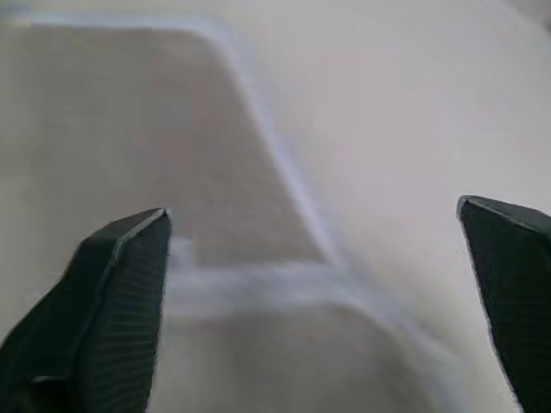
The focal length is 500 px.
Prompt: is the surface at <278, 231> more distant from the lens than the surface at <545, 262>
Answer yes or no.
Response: yes

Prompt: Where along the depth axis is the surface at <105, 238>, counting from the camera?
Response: 0.077 m

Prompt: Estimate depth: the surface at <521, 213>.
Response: 0.085 m

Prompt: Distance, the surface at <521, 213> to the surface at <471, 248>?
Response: 0.015 m

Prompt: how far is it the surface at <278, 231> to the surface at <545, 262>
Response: 0.139 m

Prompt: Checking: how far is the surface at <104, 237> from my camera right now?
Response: 0.078 m

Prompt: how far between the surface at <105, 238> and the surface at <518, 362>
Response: 0.067 m

